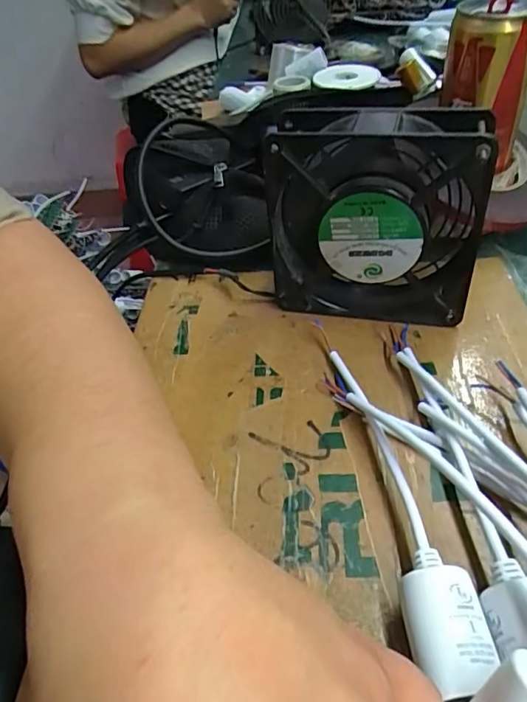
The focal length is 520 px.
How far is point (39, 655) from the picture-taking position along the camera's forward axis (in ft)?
0.397

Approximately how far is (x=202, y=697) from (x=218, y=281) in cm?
30.6

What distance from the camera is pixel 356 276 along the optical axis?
320mm

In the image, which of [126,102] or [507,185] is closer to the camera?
[507,185]

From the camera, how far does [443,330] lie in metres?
0.329

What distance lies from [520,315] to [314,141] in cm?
17.6

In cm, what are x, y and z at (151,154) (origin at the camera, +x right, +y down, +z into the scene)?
(-9.1, -16.1, 42.1)

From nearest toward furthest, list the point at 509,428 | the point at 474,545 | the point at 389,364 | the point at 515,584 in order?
the point at 515,584 < the point at 474,545 < the point at 509,428 < the point at 389,364

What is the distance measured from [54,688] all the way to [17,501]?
0.164ft

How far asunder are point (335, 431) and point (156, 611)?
173mm

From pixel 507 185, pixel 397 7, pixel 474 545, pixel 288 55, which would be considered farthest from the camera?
pixel 397 7

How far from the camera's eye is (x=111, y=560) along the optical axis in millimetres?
127

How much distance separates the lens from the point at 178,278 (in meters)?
0.395

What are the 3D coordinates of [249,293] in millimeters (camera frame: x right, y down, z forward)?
(-10, -41, 371)

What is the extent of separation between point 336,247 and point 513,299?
132mm

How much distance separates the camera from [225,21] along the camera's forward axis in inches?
41.71

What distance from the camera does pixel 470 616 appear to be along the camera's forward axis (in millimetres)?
181

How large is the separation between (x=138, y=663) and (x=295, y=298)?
0.263 m

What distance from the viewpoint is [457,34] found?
341 mm

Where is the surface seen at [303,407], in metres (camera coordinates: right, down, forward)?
(0.023, 0.032, 0.292)

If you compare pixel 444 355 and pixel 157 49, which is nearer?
pixel 444 355

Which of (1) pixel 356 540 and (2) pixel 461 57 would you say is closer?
(1) pixel 356 540

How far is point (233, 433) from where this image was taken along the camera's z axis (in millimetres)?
282
